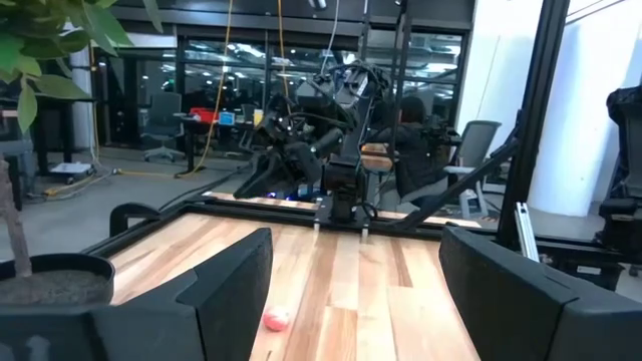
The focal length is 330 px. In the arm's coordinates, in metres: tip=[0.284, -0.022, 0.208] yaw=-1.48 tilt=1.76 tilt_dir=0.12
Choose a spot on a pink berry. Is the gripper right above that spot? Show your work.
Pink berry: at (276, 319)
Spot straight below the gripper: below the picture
Gap right in the picture ≈ -0.051 m
Gap up in the picture ≈ 0.271 m
Picture right, in the arm's axes = (cos(yaw), sin(yaw)) = (cos(-1.48), sin(-1.48)) = (0.091, -0.996)
Picture up, in the arm's axes = (-sin(yaw), cos(yaw)) = (0.996, 0.091)
Move = gap right × picture right + gap up × picture up = -0.051 × (0.091, -0.996) + 0.271 × (0.996, 0.091) = (0.265, 0.075) m
New position = tip + move = (0.284, -0.022) + (0.265, 0.075) = (0.549, 0.053) m
Distance to move = √(0.265² + 0.075²) = 0.275 m
Lined up (within 0.02 m)? 0.275 ≥ 0.02, so no
